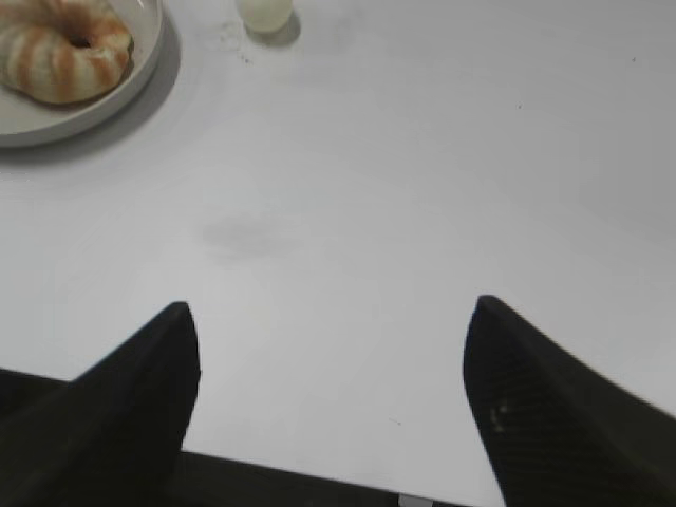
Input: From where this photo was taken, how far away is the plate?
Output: 0.391 m
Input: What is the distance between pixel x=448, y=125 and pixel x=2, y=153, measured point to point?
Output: 0.336 m
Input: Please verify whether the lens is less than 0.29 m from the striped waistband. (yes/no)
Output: not visible
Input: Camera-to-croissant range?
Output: 0.369 m
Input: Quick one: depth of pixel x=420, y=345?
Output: 0.334 m
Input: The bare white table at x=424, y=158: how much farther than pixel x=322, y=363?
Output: 0.071 m
